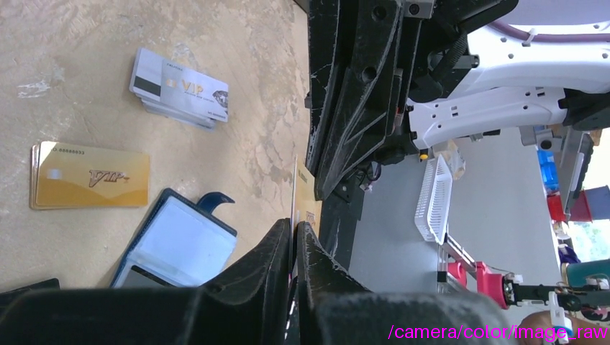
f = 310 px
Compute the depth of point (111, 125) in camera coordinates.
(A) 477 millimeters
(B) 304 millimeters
(B) 304 millimeters
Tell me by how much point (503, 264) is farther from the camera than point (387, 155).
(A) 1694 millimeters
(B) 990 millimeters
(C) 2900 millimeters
(A) 1694 millimeters
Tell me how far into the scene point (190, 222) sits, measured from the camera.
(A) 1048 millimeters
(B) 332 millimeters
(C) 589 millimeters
(B) 332 millimeters
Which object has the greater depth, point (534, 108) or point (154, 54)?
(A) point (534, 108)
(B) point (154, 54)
(A) point (534, 108)
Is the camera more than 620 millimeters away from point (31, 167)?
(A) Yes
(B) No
(B) No
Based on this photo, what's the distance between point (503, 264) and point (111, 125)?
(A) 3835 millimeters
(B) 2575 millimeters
(B) 2575 millimeters
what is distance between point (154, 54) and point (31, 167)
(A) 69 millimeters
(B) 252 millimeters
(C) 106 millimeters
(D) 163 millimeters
(D) 163 millimeters
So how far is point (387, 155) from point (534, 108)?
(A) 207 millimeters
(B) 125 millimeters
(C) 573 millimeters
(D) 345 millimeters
(A) 207 millimeters
